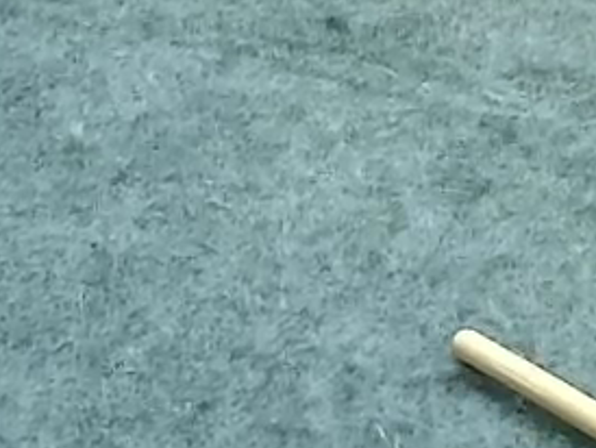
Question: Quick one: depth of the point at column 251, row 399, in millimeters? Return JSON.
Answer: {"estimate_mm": 182}

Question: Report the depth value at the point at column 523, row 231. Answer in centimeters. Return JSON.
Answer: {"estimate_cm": 18.4}

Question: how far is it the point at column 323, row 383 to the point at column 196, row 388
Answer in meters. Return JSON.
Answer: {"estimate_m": 0.025}

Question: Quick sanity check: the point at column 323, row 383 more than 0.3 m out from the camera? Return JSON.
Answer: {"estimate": false}

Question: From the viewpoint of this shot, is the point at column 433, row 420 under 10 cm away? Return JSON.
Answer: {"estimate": false}

